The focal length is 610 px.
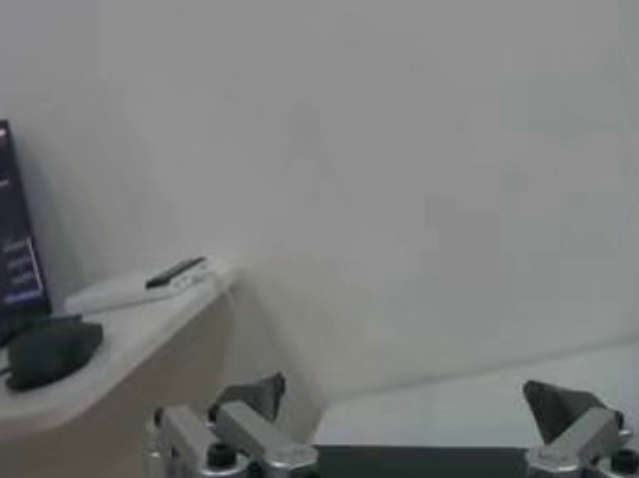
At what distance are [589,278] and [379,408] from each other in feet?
0.964

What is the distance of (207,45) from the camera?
74.1cm

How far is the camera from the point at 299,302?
0.785 meters

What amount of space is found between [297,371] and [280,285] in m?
0.117

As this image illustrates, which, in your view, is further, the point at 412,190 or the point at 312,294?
the point at 312,294

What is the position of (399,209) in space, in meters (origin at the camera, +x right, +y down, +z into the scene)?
(0.096, -0.035, 0.723)

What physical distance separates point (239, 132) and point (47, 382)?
0.358 meters

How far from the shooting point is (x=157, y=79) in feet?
2.517

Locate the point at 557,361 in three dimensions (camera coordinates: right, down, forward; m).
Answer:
(0.280, 0.144, 0.692)

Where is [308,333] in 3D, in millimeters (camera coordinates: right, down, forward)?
(-12, 121, 791)

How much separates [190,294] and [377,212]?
23.4 centimetres

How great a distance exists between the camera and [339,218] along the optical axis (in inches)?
29.33

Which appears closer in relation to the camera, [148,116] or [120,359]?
[120,359]

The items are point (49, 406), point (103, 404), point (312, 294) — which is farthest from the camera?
point (103, 404)

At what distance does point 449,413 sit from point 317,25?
463mm

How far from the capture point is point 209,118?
761 mm

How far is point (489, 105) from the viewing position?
0.668 m

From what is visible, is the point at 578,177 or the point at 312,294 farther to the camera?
the point at 312,294

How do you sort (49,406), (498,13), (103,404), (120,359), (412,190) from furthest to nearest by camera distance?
(103,404)
(412,190)
(498,13)
(120,359)
(49,406)

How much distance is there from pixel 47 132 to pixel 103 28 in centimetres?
15.6

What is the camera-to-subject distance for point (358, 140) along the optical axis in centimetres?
71.8

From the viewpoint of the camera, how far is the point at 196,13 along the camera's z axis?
2.414 ft

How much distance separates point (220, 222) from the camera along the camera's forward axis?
0.788m
